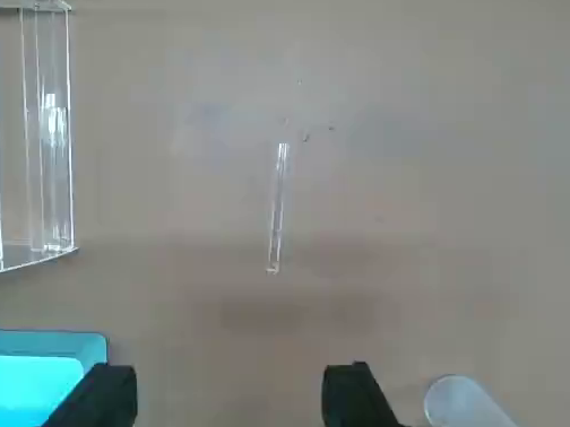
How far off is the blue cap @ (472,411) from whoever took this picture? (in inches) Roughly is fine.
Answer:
21
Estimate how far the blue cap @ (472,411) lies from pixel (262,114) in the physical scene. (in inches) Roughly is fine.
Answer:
18
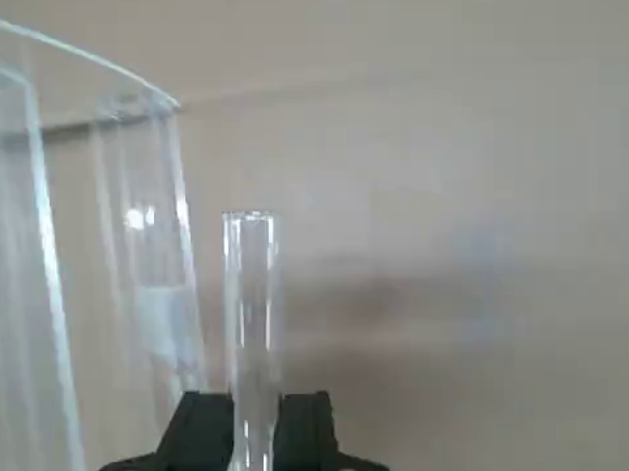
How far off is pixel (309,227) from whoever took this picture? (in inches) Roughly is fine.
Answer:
13
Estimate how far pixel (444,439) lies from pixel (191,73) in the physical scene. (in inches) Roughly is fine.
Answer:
12
